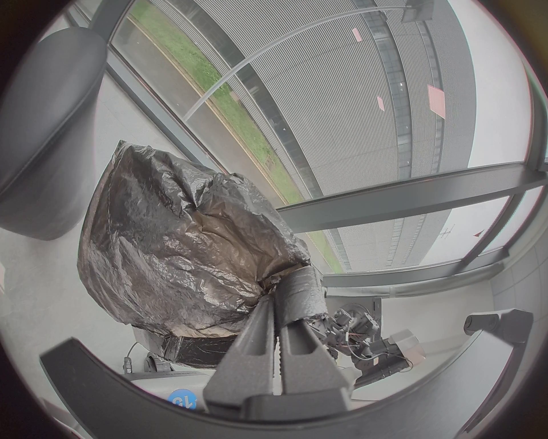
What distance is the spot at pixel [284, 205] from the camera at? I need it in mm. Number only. 911
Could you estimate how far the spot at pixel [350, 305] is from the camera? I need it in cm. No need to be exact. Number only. 164
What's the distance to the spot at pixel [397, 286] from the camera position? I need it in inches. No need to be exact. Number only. 60
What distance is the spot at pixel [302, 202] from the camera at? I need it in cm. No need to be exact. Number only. 85
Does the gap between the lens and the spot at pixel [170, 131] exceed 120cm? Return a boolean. False
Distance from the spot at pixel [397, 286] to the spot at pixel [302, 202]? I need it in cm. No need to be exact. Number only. 191
